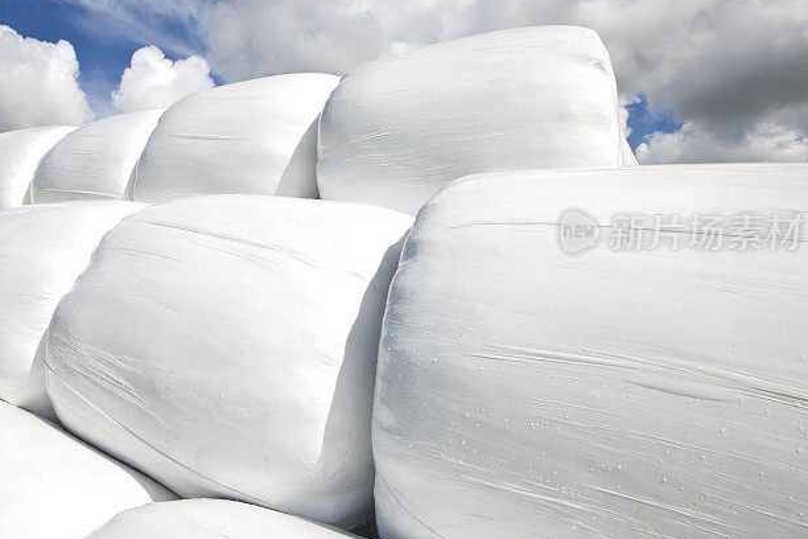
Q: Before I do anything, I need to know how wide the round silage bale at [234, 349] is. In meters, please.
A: 1.10 metres.
